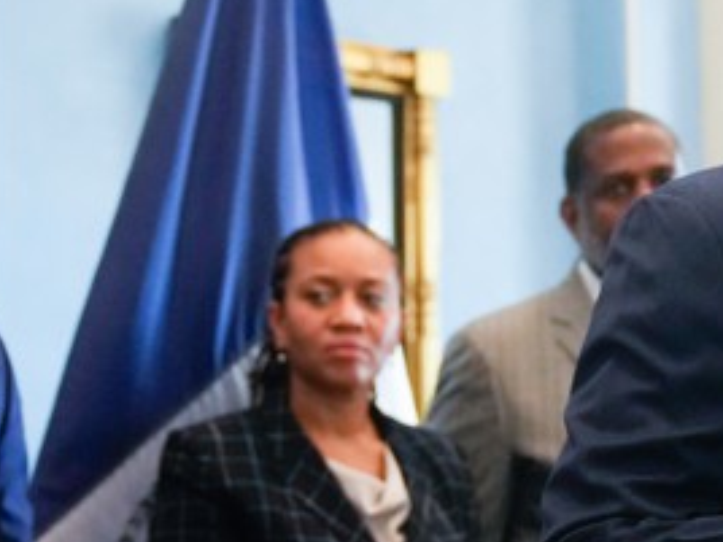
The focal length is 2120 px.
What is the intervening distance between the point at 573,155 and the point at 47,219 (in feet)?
3.95

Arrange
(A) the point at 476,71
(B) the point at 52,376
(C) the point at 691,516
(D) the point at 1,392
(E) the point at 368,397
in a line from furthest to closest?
(A) the point at 476,71
(B) the point at 52,376
(E) the point at 368,397
(D) the point at 1,392
(C) the point at 691,516

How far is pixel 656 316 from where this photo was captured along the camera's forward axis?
142 cm

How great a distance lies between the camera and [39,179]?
3965mm

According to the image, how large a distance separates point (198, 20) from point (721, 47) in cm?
170

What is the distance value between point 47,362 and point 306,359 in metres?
1.10

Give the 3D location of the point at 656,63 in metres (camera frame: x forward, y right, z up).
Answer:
(4.72, 0.66, 0.47)

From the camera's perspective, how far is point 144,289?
10.5ft

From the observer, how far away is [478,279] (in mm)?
4563

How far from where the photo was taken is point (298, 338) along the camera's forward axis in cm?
294

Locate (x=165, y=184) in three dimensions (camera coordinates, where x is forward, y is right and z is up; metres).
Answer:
(3.27, -0.29, 0.13)

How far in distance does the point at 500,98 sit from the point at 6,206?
1253 mm

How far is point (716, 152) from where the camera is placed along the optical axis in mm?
4693

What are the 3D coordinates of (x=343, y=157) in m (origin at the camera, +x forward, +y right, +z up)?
(3.46, -0.03, 0.18)

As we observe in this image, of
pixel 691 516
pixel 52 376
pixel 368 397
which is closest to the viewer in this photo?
pixel 691 516

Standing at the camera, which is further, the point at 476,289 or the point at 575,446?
the point at 476,289

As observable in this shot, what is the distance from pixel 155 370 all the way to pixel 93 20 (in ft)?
3.72

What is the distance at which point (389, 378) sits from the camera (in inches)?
134

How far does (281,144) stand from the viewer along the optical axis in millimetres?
3371

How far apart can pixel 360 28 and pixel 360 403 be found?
1.71 m

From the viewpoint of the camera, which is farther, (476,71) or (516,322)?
(476,71)

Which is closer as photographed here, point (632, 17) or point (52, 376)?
point (52, 376)

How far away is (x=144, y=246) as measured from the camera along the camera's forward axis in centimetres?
321
